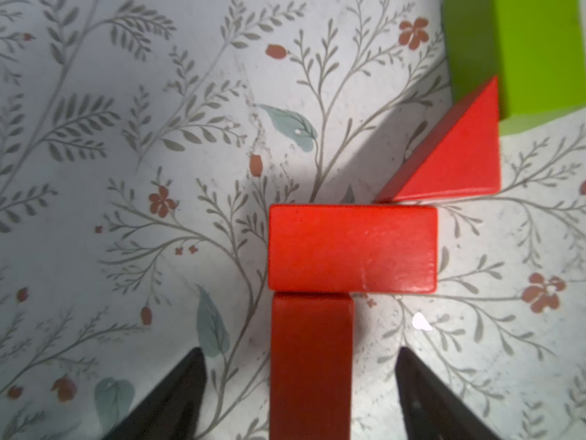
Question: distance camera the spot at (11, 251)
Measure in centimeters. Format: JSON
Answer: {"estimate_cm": 12.2}

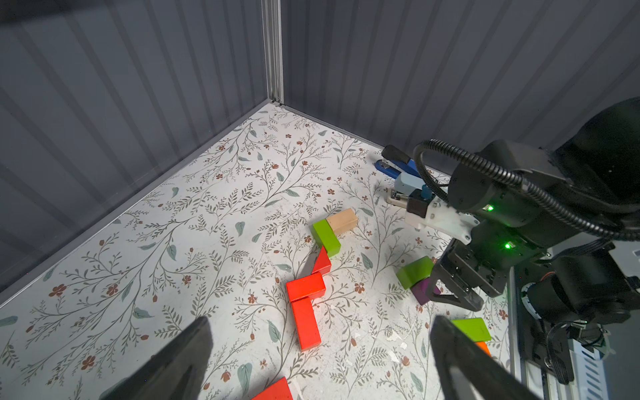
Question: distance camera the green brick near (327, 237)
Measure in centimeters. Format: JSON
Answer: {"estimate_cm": 41.1}

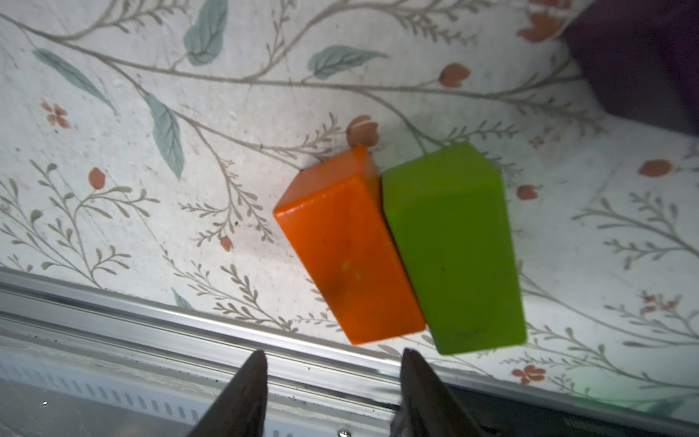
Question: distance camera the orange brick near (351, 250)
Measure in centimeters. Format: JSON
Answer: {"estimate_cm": 8.0}

